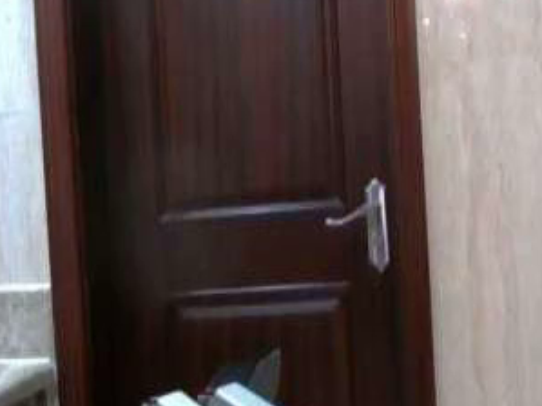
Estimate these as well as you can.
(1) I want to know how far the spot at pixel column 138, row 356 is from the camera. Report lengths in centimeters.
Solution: Roughly 153.5 cm.
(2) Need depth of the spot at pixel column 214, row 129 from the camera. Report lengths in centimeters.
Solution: The camera is 144.7 cm from the spot at pixel column 214, row 129.
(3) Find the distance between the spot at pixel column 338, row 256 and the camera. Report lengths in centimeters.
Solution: I'd say 135.4 cm.
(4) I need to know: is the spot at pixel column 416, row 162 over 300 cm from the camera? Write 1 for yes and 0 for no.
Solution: 0
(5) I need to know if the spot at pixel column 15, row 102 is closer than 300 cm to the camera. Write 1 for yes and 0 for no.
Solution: 1
